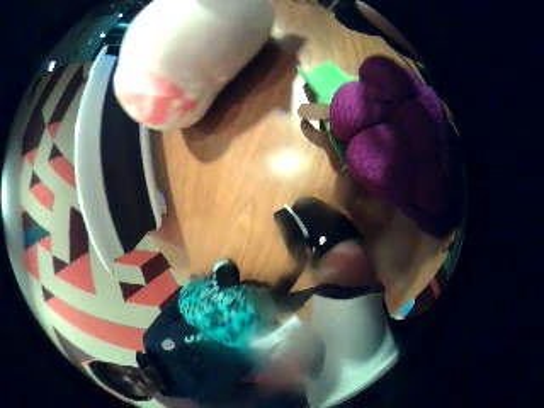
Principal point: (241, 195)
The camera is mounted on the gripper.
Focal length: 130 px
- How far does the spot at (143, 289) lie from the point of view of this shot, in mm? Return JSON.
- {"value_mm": 811}
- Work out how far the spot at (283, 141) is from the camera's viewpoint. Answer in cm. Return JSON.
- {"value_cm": 10.2}
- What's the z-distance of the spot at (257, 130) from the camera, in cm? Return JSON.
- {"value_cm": 10.9}
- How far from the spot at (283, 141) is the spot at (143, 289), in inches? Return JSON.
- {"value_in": 56.7}
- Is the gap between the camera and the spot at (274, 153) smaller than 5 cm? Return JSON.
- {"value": false}
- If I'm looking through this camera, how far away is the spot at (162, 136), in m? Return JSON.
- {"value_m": 0.171}
